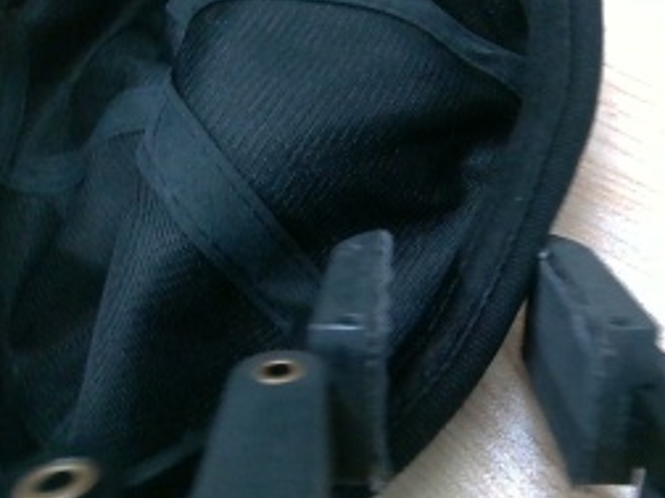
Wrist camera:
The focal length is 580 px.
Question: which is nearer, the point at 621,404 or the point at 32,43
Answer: the point at 621,404

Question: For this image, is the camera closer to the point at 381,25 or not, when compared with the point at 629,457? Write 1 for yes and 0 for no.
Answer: 0

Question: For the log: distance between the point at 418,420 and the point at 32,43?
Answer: 0.174 metres

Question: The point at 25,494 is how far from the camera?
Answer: 0.059 metres

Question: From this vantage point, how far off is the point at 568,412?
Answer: 0.074 metres

